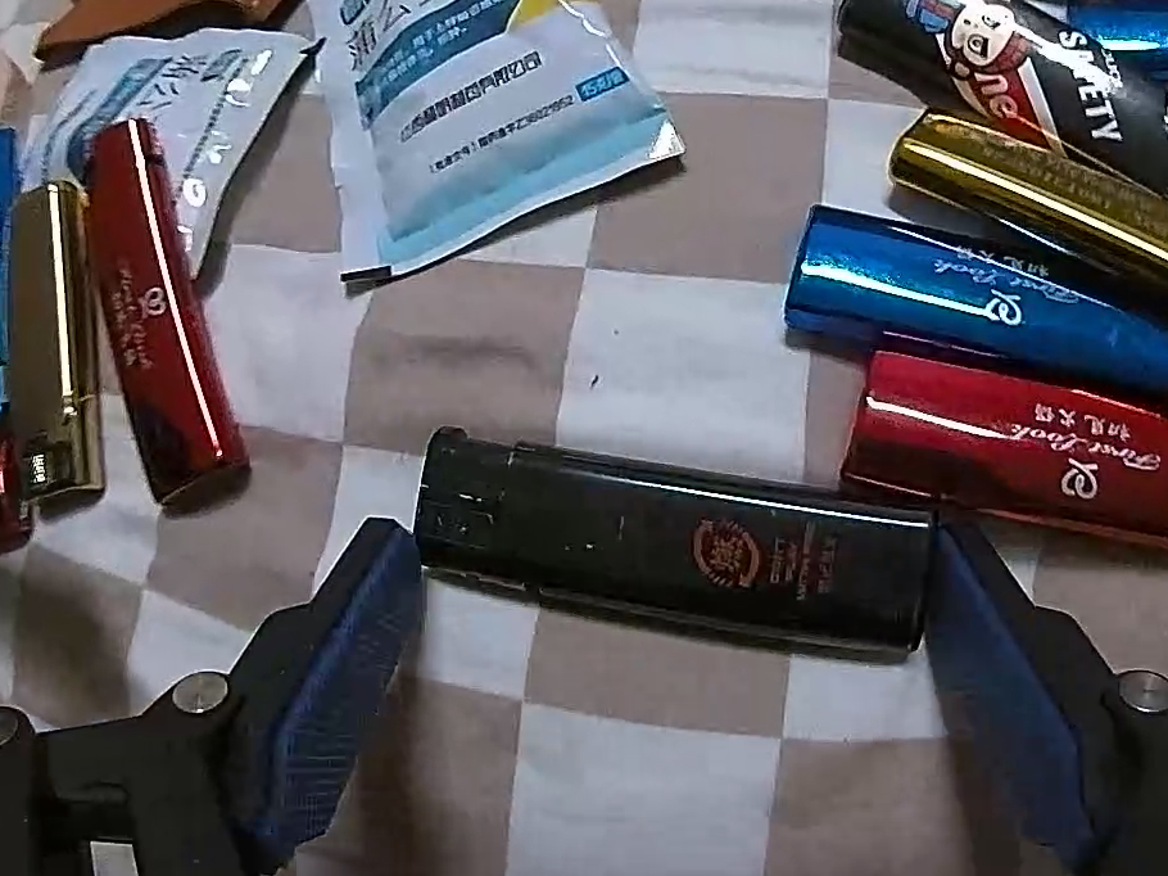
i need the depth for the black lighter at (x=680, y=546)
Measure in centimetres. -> ~10.8 centimetres.
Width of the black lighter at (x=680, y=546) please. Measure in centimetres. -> ~2.3 centimetres.
